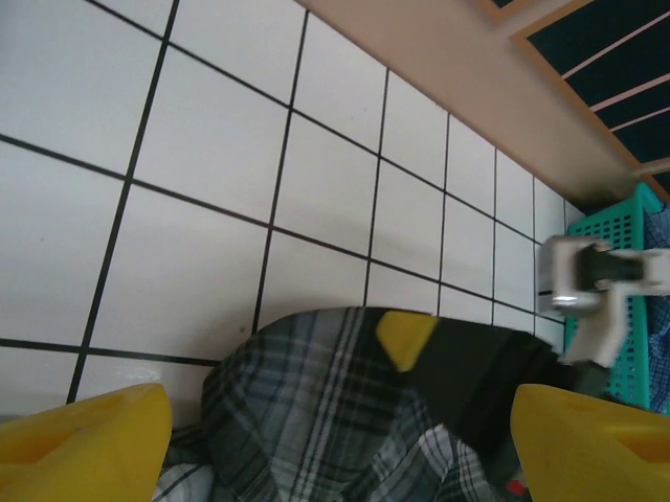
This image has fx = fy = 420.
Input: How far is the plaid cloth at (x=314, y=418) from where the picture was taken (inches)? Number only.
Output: 9.6
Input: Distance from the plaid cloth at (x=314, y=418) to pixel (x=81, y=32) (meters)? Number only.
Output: 0.265
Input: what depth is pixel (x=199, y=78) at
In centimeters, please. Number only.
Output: 28.3
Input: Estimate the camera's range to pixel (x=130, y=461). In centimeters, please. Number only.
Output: 7.8
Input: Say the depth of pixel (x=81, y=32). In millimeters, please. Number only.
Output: 239
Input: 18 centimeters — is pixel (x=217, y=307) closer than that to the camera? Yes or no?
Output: No
